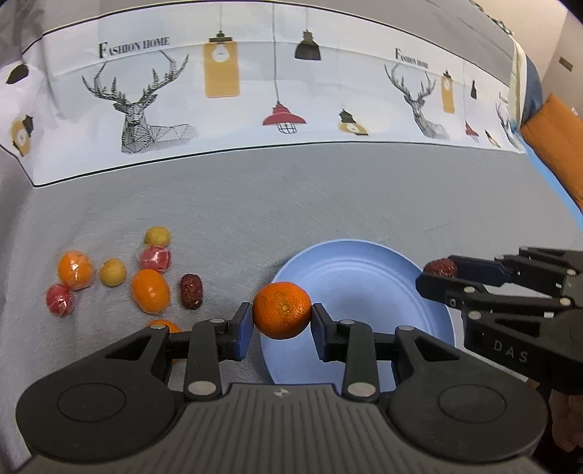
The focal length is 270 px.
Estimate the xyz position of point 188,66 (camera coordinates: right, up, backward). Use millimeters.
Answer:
(-164, 305, -376)

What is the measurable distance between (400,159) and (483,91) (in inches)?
24.36

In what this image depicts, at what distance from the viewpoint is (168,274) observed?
25.6cm

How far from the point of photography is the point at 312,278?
27.0cm

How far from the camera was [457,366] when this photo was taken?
0.061 meters

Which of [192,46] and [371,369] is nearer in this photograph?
[371,369]

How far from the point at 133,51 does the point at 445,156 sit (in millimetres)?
662

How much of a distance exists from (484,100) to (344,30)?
0.609m

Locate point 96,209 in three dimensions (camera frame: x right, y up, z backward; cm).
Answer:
(-23.6, 4.2, -28.0)

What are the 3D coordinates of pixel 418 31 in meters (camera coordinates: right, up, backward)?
(0.338, 0.535, -0.462)

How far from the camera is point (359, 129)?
485 mm

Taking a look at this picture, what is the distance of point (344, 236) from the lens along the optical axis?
0.322 m

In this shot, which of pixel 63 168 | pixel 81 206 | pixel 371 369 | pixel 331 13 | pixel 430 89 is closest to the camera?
pixel 371 369

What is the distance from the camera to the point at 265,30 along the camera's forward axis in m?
0.383

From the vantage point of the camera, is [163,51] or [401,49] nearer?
[163,51]

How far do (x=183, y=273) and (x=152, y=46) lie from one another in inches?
15.55

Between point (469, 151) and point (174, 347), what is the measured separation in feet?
2.546

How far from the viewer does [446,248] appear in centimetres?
33.7

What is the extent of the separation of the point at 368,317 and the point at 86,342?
0.917ft

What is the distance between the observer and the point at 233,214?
31.4cm

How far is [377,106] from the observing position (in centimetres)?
51.8

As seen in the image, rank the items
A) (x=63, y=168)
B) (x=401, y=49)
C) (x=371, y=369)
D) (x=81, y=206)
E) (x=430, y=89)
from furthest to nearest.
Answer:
1. (x=430, y=89)
2. (x=401, y=49)
3. (x=63, y=168)
4. (x=81, y=206)
5. (x=371, y=369)

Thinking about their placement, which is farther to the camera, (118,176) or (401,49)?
(401,49)
